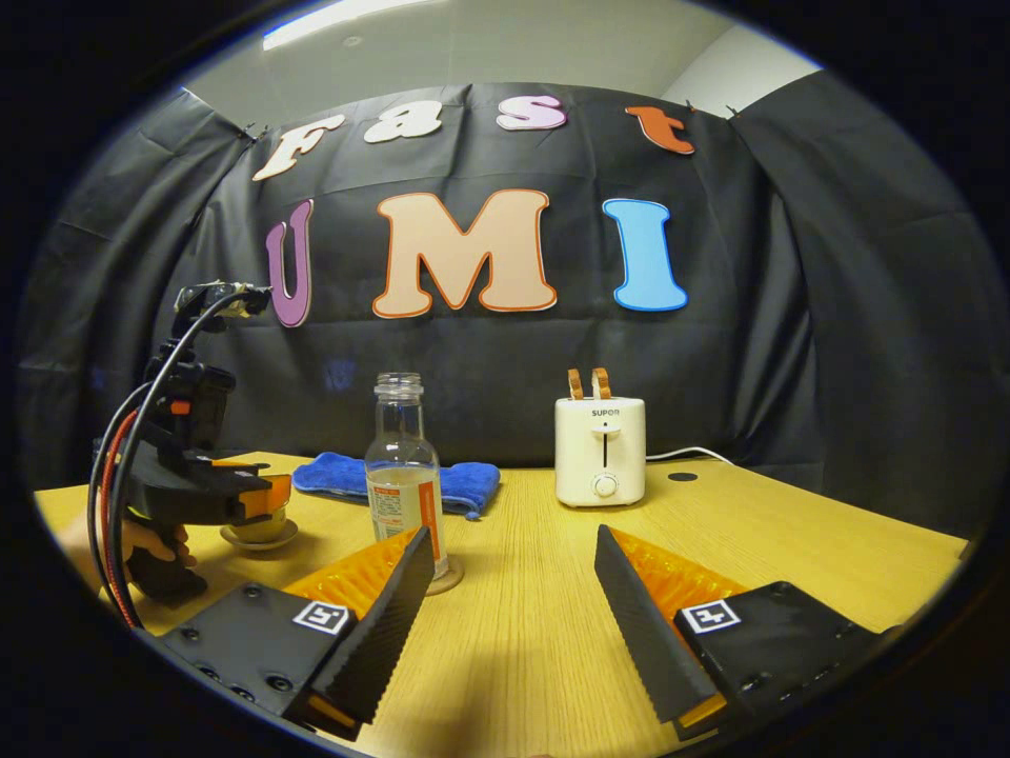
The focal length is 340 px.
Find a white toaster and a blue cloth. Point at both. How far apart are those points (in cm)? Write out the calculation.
White toaster: at (598, 424), depth ≈ 45.5 cm
Blue cloth: at (331, 475), depth ≈ 47.6 cm
Offset across the image ≈ 43.1 cm
Depth offset = 47.6 − 45.5 = 2.1 cm
Total distance = √(offset across the image² + depth offset²) = √(43.1² + 2.1²) = 43.2 cm
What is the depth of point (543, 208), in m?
0.668
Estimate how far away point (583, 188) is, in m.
0.671
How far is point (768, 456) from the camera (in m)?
0.632
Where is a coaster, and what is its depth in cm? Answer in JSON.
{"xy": [289, 524], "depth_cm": 29.9}
